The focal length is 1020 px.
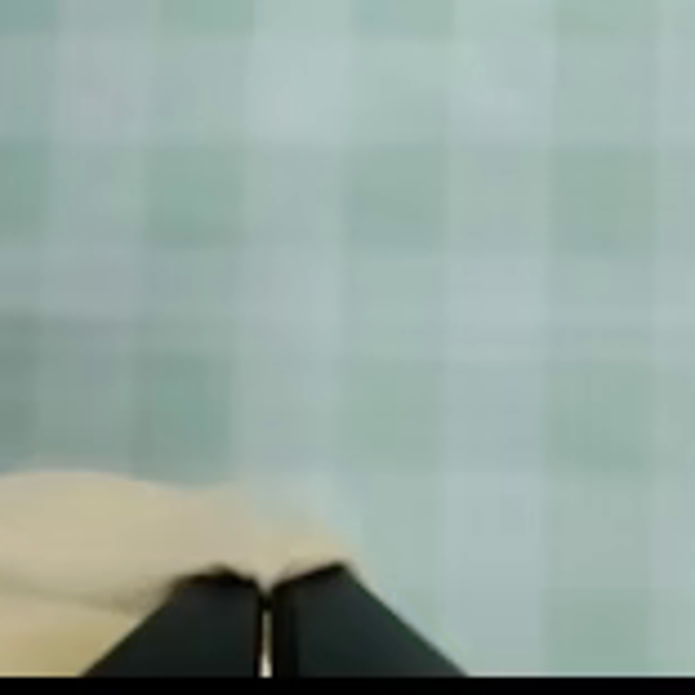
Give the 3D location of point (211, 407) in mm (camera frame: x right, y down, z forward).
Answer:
(-52, 23, 391)

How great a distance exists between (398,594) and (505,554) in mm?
43

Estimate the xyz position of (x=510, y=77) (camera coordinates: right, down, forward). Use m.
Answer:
(0.063, -0.105, 0.405)

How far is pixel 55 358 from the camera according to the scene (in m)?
0.392

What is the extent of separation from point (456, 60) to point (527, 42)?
28 millimetres

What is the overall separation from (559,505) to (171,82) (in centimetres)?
22.2

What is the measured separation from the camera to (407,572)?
0.386 m

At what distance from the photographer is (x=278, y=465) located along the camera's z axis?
38.9cm

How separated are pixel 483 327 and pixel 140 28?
0.590ft

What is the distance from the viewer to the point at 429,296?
396 millimetres

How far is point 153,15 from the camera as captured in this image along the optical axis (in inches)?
15.91

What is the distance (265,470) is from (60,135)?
6.15 inches

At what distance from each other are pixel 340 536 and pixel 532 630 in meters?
0.078

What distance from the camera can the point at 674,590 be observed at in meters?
0.387

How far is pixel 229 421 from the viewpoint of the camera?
0.391 meters

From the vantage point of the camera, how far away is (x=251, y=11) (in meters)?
0.405

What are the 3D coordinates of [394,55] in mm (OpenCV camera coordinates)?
(18, -114, 405)

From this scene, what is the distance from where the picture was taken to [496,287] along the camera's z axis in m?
0.397
